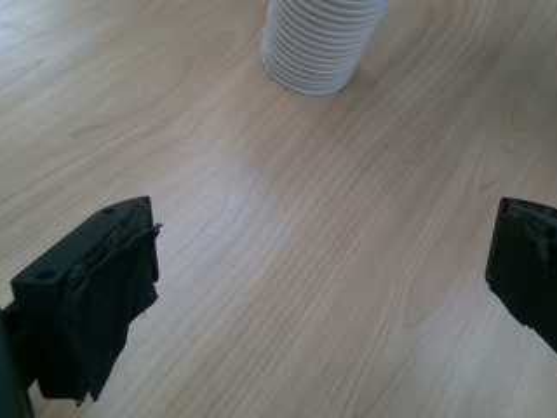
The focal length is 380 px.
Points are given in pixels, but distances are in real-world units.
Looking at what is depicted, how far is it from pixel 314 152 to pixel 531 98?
0.225m

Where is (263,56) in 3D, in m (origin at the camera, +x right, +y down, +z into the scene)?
(-0.011, -0.113, 0.280)

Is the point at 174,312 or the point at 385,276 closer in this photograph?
the point at 174,312

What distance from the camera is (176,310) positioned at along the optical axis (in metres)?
0.197

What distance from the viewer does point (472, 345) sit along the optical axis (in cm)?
22.3

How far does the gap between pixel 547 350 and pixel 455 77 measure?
22.3cm

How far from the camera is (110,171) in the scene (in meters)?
0.223

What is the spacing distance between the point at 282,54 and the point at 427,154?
5.01 inches

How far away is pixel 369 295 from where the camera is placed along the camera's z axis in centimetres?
22.3

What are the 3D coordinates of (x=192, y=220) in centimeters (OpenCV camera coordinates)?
(-5.0, 0.7, 22.0)

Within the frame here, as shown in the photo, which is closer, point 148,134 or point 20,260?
point 20,260

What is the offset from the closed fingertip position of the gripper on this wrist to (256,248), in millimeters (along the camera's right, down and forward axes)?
(-24, 21, 110)

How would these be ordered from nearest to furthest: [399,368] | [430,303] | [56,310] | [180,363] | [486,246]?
[56,310] < [180,363] < [399,368] < [430,303] < [486,246]

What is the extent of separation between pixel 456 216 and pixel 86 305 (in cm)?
24.9

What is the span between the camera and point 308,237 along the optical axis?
0.231 m

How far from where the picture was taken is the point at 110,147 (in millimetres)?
229

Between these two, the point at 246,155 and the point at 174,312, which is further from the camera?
the point at 246,155

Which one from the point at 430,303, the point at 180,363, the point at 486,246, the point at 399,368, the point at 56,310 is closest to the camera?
the point at 56,310

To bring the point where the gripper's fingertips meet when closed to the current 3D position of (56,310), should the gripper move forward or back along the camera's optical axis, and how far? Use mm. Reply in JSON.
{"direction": "back", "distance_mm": 48}

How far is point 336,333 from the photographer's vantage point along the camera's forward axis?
0.209 metres

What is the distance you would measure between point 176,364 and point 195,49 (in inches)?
8.40

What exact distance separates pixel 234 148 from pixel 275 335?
0.389ft

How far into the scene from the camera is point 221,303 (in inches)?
8.02

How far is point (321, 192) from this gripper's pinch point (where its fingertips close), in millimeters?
136

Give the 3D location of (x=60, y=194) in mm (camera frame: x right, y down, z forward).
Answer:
(-122, -8, 211)

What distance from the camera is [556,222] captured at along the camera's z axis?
7.0 centimetres

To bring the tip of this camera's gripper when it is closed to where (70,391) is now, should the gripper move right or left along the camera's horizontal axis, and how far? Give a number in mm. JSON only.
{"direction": "left", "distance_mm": 49}
